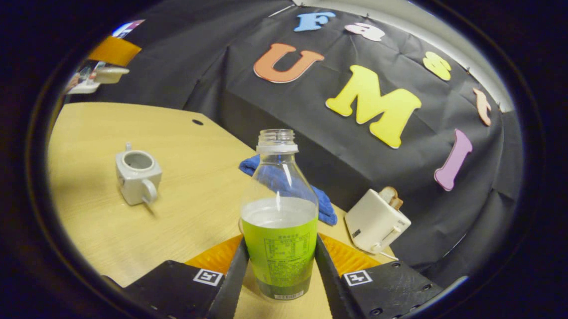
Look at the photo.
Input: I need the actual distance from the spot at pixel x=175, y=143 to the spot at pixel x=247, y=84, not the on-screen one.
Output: 559 mm
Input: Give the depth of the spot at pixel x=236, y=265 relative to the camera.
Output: 72 mm
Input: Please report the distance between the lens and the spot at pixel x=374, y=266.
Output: 56 mm
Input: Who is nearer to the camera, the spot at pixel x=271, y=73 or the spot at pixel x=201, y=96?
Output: the spot at pixel x=271, y=73
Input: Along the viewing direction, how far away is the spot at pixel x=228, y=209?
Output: 253 mm
